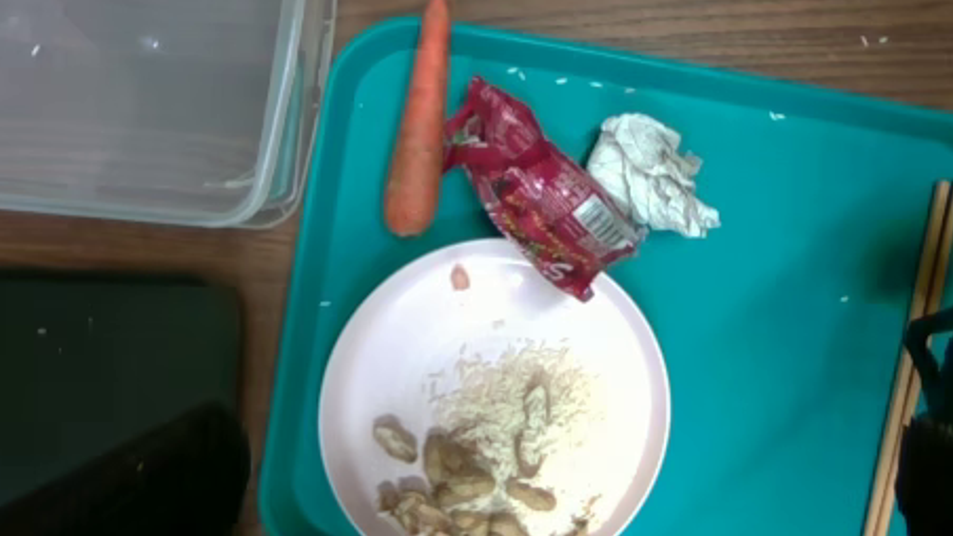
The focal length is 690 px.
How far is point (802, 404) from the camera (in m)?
0.408
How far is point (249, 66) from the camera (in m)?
0.372
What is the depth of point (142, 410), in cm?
35.1
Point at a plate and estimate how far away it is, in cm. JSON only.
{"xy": [426, 323], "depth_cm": 37.5}
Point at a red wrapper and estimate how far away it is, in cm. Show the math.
Position in the image: (553, 212)
Opposite edges: (460, 110), (605, 267)
Apparent size = sqrt((605 - 460)^2 + (267 - 110)^2) = 214 px
True size: about 11.5 cm
Depth = focal length * true size / apparent size = 690 * 11.5 / 214 = 37.1 cm
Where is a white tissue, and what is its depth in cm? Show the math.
Position in the image: (642, 171)
Opposite edges: (606, 121), (704, 234)
Apparent size = sqrt((704 - 606)^2 + (234 - 121)^2) = 150 px
True size: about 8.0 cm
Depth = focal length * true size / apparent size = 690 * 8.0 / 150 = 36.8 cm
